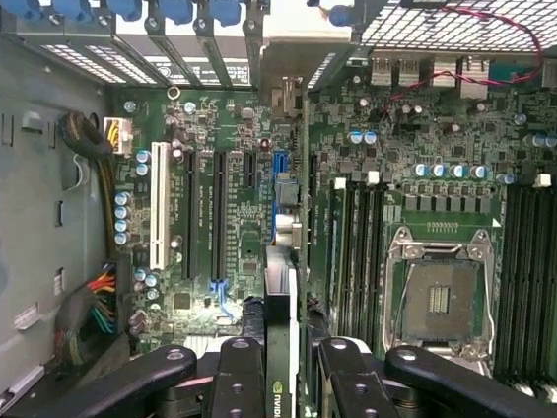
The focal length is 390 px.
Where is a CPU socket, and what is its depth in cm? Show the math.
Pixel: (438, 297)
Opposite edges: (386, 289), (490, 294)
Apparent size = sqrt((490 - 386)^2 + (294 - 289)^2) = 104 px
Actual size ≈ 7.2 cm
Distance = focal length * actual size / apparent size = 390 * 7.2 / 104 = 27.0 cm
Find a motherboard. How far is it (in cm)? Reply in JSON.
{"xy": [231, 127], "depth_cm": 26.8}
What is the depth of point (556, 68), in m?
0.239
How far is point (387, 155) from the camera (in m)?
0.268
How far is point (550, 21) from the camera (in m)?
0.179
